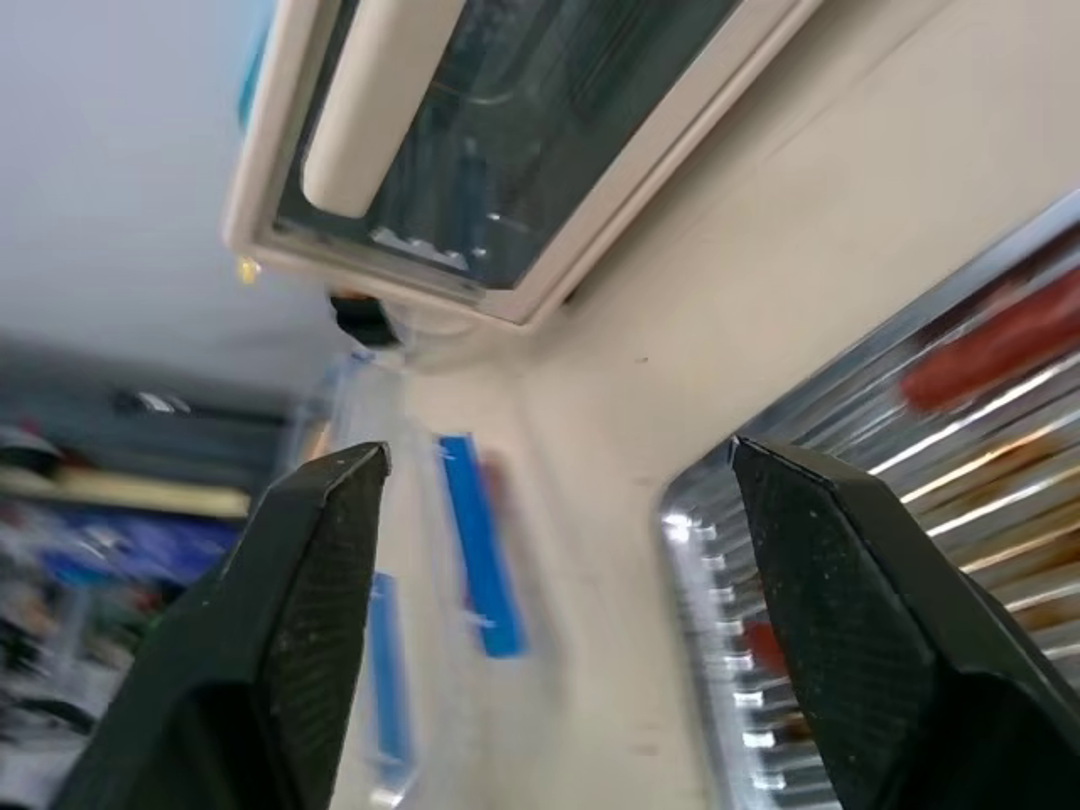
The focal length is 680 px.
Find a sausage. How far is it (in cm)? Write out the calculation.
Pixel: (1036, 329)
Endpoints: (985, 323), (1016, 377)
Size in the image = √((1016 - 985)² + (377 - 323)²) = 62 px
Actual size ≈ 1.6 cm
Depth = focal length × actual size / size in the image = 680 × 1.6 / 62 = 17.5 cm
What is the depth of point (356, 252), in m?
0.351
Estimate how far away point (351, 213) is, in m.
0.279
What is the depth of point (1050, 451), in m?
0.166
